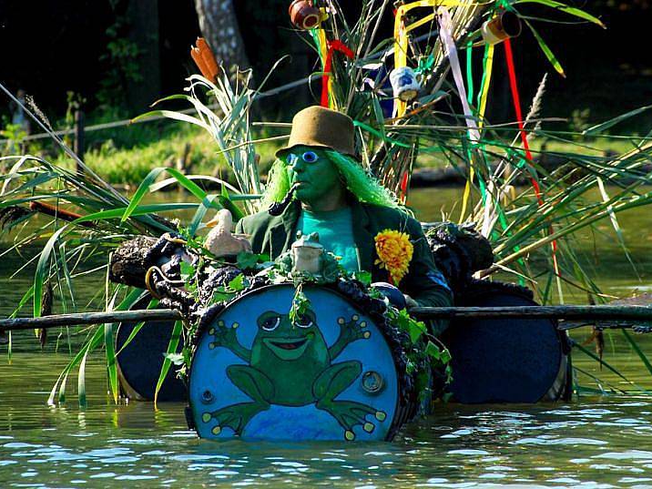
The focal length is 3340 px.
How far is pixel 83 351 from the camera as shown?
15.4 metres

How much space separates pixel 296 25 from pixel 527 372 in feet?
7.77

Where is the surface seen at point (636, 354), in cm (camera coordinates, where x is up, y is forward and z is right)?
(-63, 1915, 178)

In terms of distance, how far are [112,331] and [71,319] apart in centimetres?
175

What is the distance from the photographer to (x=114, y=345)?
16080mm

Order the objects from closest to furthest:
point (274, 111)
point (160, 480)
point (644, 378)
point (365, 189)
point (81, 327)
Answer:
1. point (160, 480)
2. point (365, 189)
3. point (644, 378)
4. point (81, 327)
5. point (274, 111)

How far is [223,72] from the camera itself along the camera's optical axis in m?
17.2

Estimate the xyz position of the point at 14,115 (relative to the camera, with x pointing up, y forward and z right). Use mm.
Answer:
(1750, 45166, -4221)

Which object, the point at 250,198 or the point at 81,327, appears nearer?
the point at 250,198

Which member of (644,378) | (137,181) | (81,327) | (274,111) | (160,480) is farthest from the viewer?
(274,111)

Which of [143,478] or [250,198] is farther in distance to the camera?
[250,198]

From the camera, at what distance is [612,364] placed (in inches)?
728

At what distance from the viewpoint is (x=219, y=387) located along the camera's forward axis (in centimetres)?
1288

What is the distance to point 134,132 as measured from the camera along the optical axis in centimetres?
4541

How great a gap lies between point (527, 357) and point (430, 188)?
92.8 feet

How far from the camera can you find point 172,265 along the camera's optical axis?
13.6 metres

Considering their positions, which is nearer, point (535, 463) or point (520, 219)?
point (535, 463)

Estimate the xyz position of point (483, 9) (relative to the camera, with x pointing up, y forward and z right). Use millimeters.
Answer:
(1184, 16811, 796)

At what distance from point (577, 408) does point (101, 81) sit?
3341 centimetres

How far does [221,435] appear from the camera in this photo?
13009mm

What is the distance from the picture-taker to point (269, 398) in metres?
12.9

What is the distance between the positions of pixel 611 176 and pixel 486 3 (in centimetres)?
127

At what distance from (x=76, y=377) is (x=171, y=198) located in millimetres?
21246
